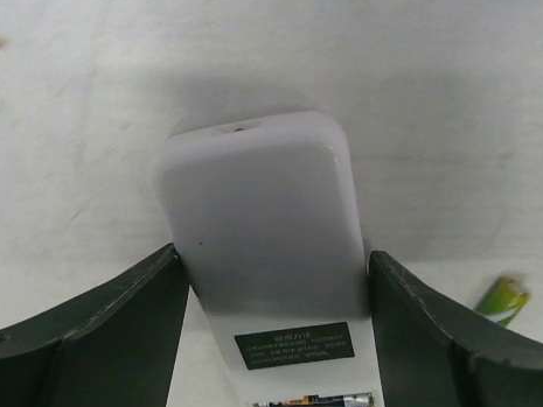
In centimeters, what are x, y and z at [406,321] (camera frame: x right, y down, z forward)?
(2.9, 2.5, 9.6)

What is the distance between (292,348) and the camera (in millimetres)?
149

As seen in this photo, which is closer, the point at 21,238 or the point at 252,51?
the point at 252,51

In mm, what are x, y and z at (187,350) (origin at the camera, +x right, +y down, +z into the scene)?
(-32, 57, 179)

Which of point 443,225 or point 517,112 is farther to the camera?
point 443,225

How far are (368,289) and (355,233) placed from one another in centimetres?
2.2

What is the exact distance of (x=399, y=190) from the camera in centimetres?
13.7

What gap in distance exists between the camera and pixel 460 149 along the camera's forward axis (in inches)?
5.09

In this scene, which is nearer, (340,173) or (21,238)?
(340,173)

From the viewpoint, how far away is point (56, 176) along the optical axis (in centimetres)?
14.1

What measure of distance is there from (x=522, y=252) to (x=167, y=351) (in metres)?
0.116

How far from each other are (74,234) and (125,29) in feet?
0.230

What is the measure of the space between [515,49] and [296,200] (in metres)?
0.068

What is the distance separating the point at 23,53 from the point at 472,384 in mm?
127

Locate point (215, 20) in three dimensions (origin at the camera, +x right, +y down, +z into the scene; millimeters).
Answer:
(-14, -45, 114)

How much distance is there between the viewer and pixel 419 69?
118 mm

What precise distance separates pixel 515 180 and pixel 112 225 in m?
0.126

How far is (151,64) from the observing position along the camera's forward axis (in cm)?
12.1

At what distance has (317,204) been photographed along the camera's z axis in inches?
4.75

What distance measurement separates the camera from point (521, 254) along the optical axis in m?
0.148

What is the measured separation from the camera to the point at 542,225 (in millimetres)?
142
